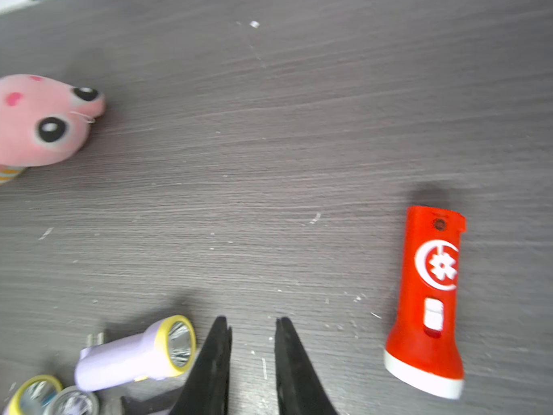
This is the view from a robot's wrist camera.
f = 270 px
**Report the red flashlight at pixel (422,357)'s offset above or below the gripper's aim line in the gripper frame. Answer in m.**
down: 0.094 m

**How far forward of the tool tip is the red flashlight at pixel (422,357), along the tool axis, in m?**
0.049 m

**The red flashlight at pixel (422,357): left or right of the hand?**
right

